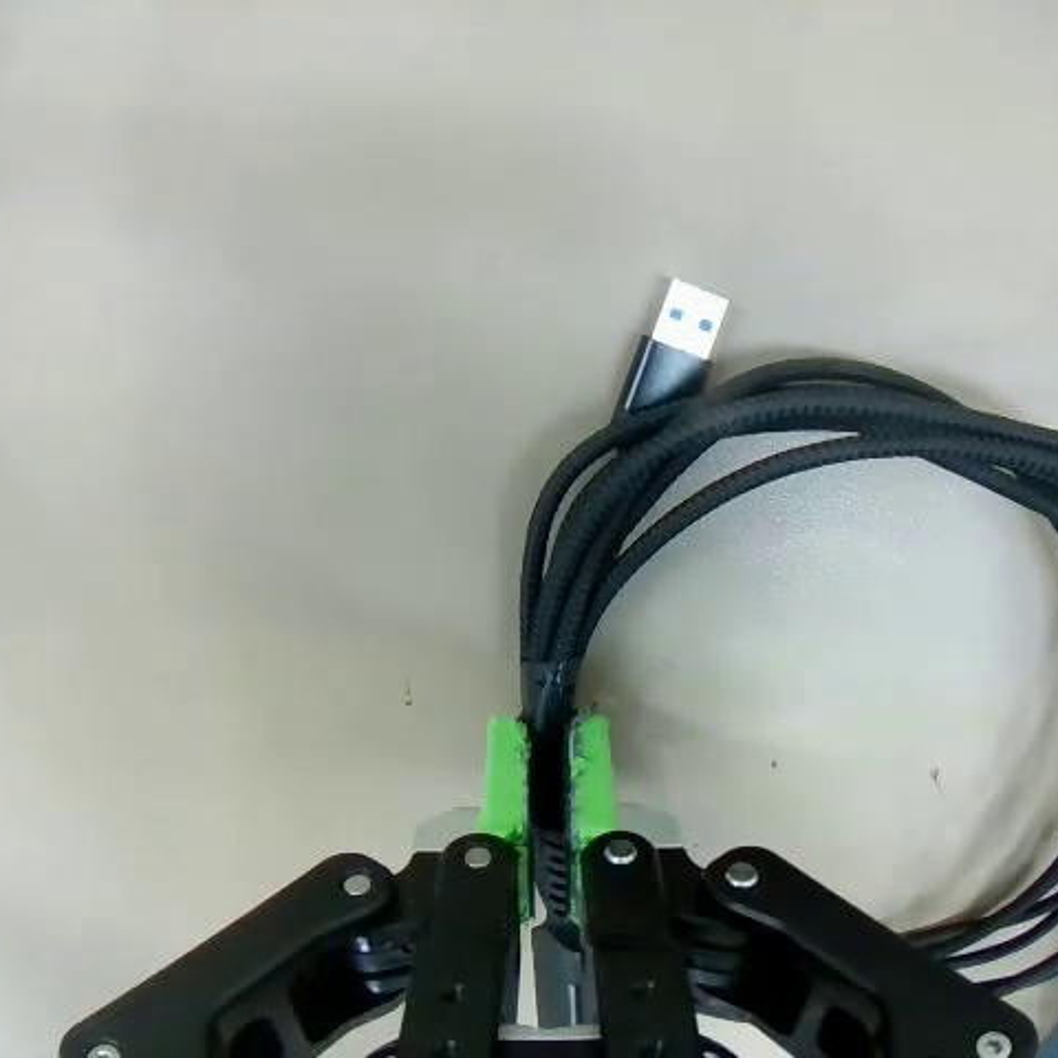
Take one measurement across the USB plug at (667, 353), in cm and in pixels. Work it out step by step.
Real span ≈ 1.4 cm
Opposite edges: (639, 344), (708, 367)
Span in pixels = √((708 - 639)² + (367 - 344)²) = 73 px
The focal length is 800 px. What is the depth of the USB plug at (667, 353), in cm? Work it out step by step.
Depth = focal length · real span / span in pixels = 800 · 1.4 / 73 = 15.3 cm
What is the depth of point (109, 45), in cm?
13.4
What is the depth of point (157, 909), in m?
0.19
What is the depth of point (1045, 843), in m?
0.18
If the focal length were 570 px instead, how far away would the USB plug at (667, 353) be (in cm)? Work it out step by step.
Depth = focal length · real span / span in pixels = 570 · 1.4 / 73 = 10.9 cm
